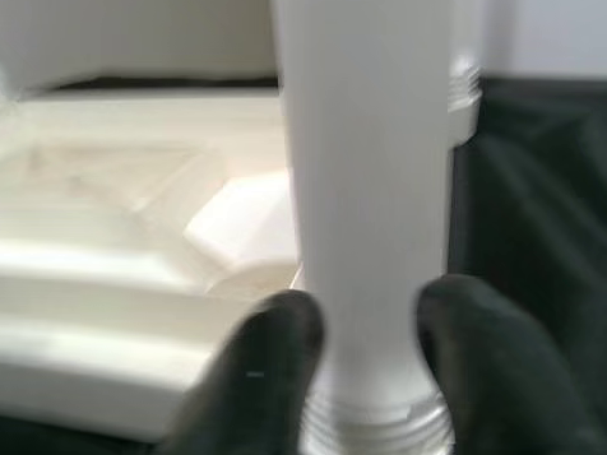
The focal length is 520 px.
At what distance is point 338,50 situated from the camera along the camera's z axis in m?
0.097

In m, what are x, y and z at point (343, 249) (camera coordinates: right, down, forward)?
(0.009, 0.005, 0.111)

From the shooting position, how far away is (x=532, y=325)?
0.076 metres

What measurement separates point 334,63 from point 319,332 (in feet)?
0.164

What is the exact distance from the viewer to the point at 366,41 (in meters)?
0.096

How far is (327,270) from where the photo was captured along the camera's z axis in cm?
11.4

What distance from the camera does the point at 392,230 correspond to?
10.9 cm

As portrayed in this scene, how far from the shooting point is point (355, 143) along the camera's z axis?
0.338 feet

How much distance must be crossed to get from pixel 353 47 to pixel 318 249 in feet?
0.139

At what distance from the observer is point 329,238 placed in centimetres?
11.2

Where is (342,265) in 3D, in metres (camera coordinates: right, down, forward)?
(0.008, 0.008, 0.112)

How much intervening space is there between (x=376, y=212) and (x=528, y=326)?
0.041 metres

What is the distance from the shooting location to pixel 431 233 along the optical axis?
0.372ft

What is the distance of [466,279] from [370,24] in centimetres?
4.9

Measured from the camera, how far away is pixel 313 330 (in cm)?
8.8

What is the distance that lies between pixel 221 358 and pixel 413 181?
0.057 m

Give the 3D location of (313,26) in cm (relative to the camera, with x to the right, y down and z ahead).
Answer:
(0.2, -3.7, 9.6)

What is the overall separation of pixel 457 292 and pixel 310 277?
0.133ft
